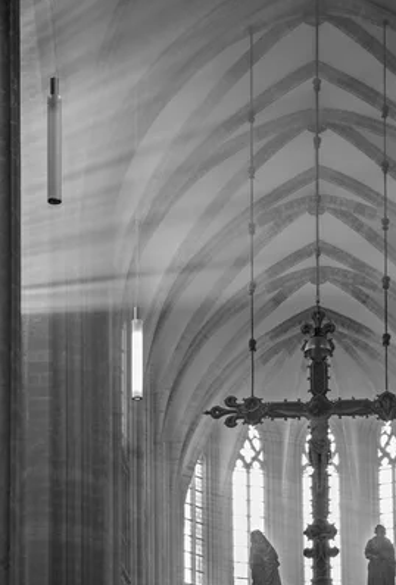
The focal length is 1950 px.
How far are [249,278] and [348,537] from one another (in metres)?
10.0

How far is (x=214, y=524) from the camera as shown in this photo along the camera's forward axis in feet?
144

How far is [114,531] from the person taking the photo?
2584 cm

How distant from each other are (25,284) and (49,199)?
9485mm

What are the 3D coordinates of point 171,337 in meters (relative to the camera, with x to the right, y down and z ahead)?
(-0.50, 0.84, 36.65)

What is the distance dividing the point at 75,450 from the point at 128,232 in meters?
7.33

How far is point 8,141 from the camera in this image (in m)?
17.0

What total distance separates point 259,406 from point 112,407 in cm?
404

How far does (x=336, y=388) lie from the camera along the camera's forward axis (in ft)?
146

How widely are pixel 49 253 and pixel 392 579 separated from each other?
21.6 feet

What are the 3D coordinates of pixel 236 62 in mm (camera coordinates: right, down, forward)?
(563, -3390, 28765)

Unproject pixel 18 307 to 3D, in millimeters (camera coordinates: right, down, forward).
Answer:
(-1526, 131, 16574)

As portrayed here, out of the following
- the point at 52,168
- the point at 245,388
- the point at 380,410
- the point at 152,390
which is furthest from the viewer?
the point at 245,388

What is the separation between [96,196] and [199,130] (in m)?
5.22

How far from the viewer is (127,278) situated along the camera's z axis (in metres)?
29.5

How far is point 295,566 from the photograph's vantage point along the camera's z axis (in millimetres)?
45189

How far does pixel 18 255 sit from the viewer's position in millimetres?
16847

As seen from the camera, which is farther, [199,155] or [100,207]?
[199,155]

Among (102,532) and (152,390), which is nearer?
(102,532)

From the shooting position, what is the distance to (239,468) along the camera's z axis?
45223mm

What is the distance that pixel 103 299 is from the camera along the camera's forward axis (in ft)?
81.3

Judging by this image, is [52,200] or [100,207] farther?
[100,207]

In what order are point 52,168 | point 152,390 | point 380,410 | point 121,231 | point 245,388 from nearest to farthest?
1. point 52,168
2. point 380,410
3. point 121,231
4. point 152,390
5. point 245,388
